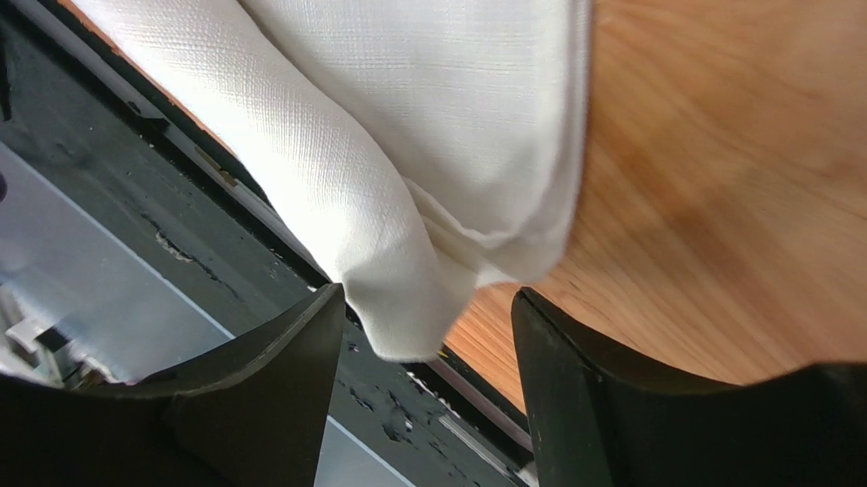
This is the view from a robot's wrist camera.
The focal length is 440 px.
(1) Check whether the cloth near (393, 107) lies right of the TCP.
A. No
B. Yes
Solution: A
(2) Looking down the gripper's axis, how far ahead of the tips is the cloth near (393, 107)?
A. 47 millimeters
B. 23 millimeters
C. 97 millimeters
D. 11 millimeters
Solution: A
